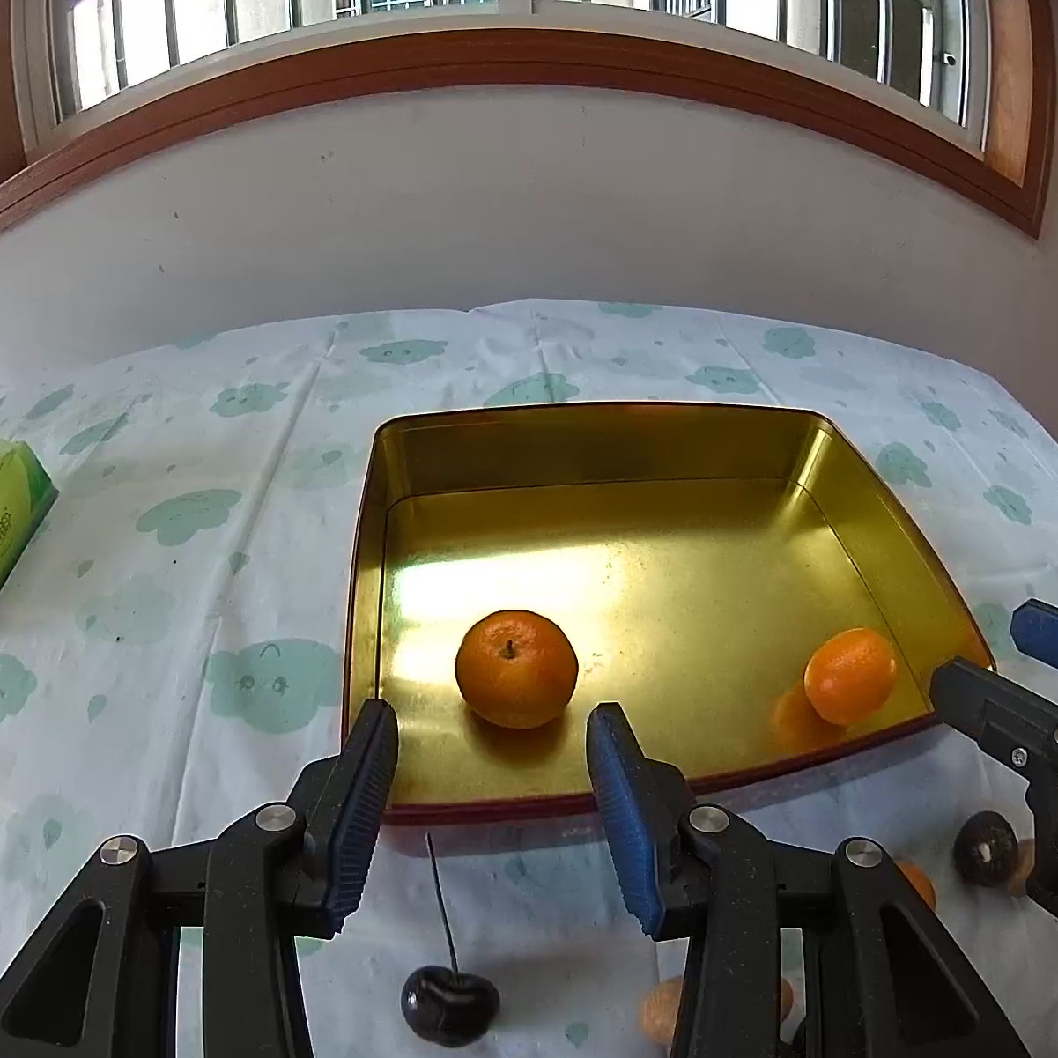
Q1. Is the orange at (517, 669) less than 6 centimetres wide?
A: Yes
B: No
A1. A

Q2. depth check: moving the orange at (517, 669) to the gold tray at (662, 436), does it go closer to the camera or farther from it?
A: closer
B: farther
A2. B

Q3. In the image, going from the gold tray at (662, 436) to the orange at (517, 669), is the direction up or down?
A: up
B: down
A3. B

